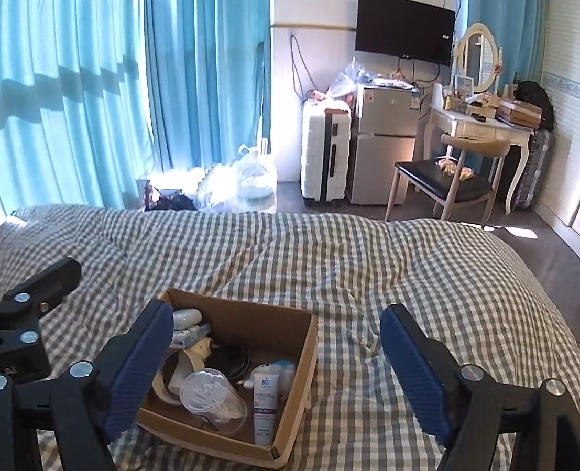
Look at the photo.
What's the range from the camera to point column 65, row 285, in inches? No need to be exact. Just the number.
5
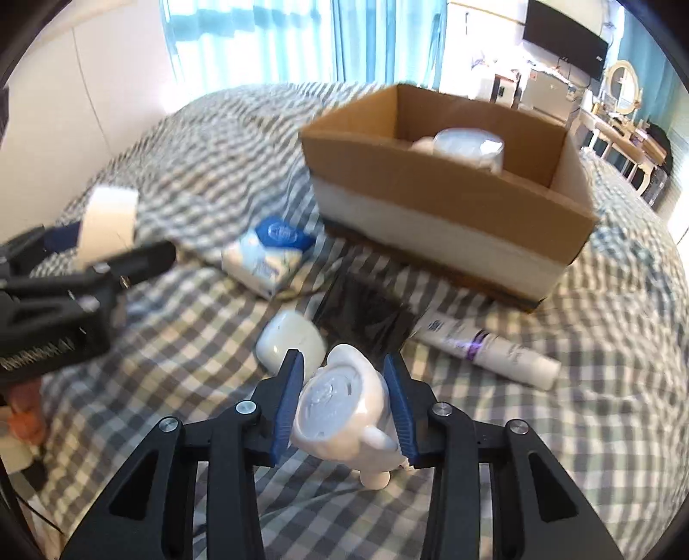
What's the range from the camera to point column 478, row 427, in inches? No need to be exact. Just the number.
3
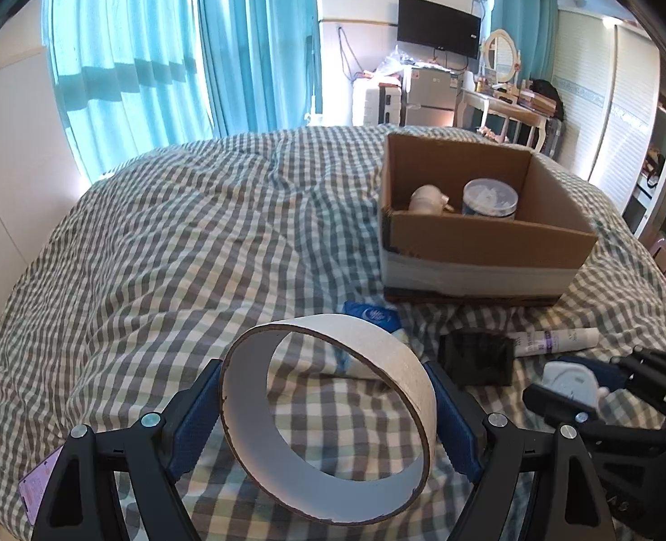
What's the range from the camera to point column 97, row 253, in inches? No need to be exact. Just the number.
12
